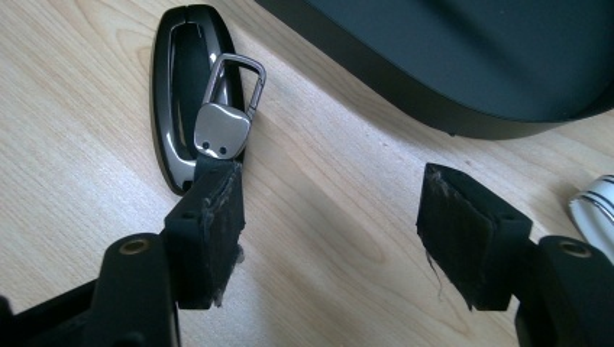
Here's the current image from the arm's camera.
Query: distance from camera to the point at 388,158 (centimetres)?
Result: Approx. 14.8 cm
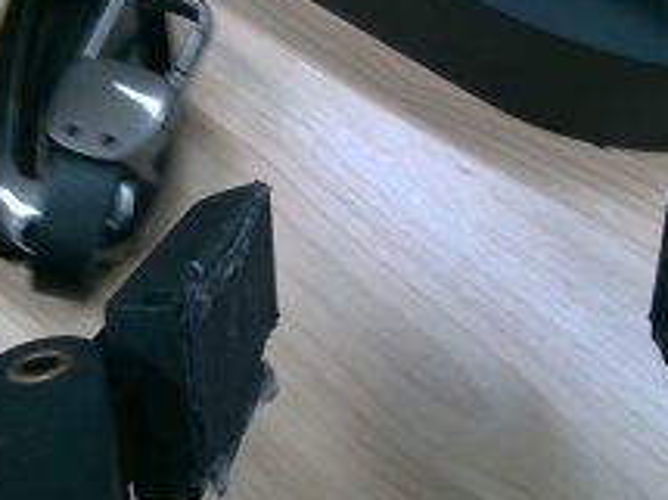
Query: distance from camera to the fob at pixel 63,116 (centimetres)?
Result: Approx. 12.7 cm
